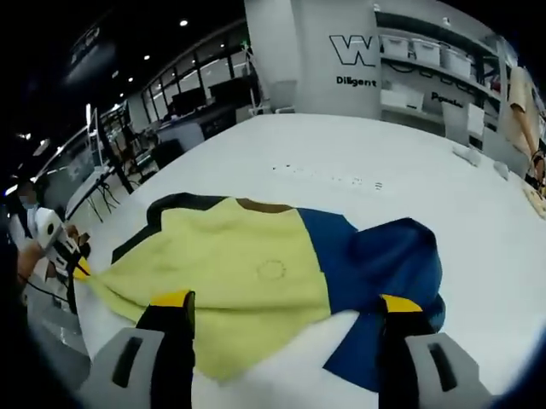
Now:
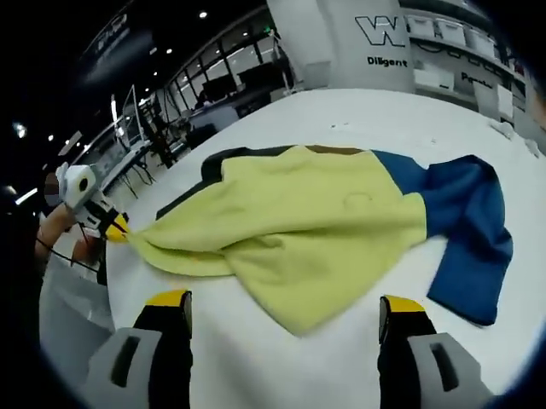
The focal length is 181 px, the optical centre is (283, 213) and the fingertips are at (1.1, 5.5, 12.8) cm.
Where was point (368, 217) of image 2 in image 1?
[267, 301]
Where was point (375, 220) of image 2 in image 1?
[274, 303]
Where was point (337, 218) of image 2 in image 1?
[241, 299]
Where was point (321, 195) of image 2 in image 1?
[240, 262]
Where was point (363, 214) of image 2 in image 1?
[265, 297]
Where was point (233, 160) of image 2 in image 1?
[170, 212]
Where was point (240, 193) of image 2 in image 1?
[173, 251]
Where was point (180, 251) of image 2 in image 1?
[131, 301]
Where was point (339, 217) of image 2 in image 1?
[244, 298]
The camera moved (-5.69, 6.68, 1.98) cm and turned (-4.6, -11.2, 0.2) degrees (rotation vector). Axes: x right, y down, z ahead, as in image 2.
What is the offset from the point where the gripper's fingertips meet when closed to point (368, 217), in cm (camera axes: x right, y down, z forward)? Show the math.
Same point in image 1: (267, 301)
Lens distortion: too large to triangulate
Estimated depth ≈ 14.1 cm
Right of the camera ≈ 7.3 cm
Down from the camera ≈ 0.4 cm
Offset = (right, down, depth) - fingertips = (7.3, 0.4, 14.1) - (1.1, 5.5, 12.8) = (6.2, -5.1, 1.3) cm
Between the fingers? no
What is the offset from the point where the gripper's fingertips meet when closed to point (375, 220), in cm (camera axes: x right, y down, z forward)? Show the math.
Same point in image 1: (274, 303)
Lens distortion: too large to triangulate
Estimated depth ≈ 14.1 cm
Right of the camera ≈ 8.0 cm
Down from the camera ≈ 0.6 cm
Offset = (right, down, depth) - fingertips = (8.0, 0.6, 14.1) - (1.1, 5.5, 12.8) = (6.9, -4.9, 1.3) cm
Between the fingers? no
